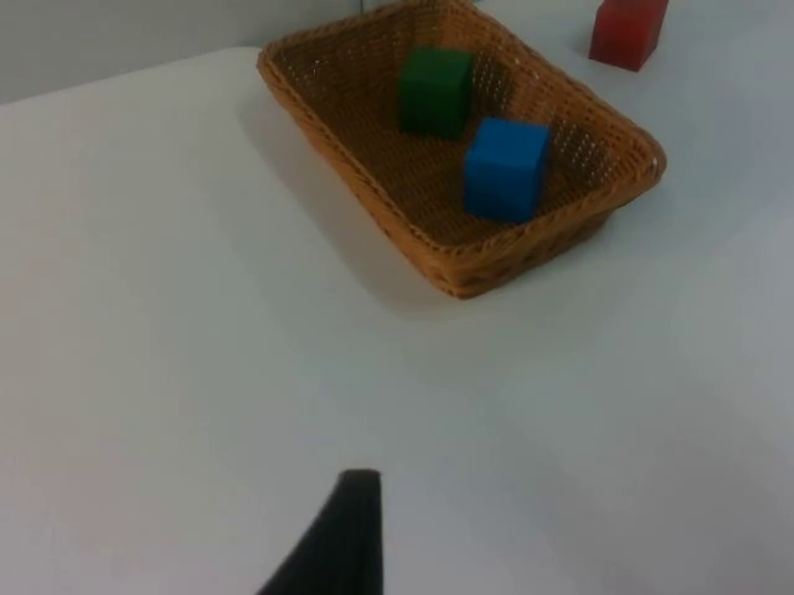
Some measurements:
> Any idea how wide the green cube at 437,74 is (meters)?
0.060 meters
